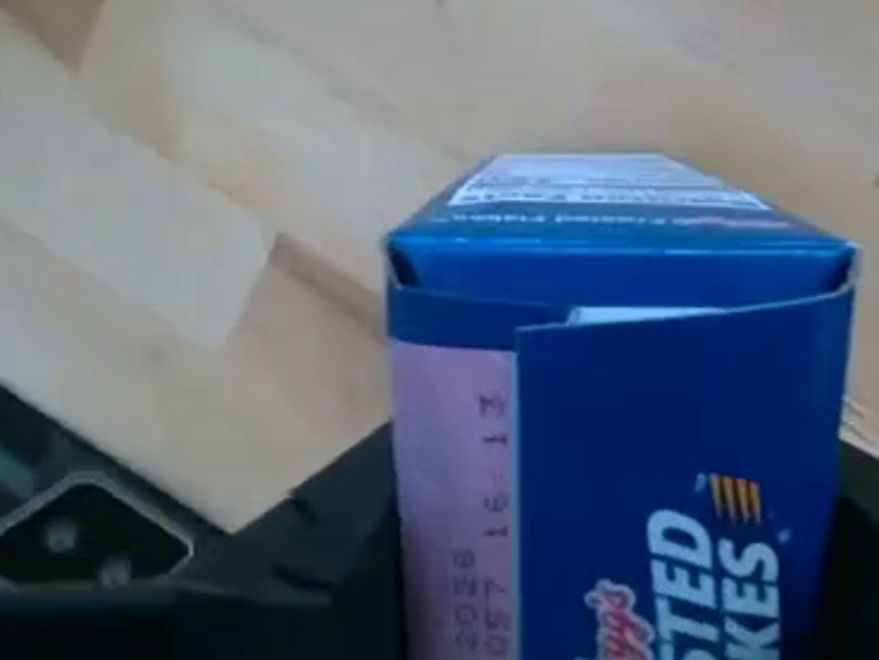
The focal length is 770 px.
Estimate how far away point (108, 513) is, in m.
0.220
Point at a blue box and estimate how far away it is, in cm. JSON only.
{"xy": [620, 308], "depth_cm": 6.5}
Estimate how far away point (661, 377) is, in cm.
6.4
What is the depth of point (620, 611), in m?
0.069
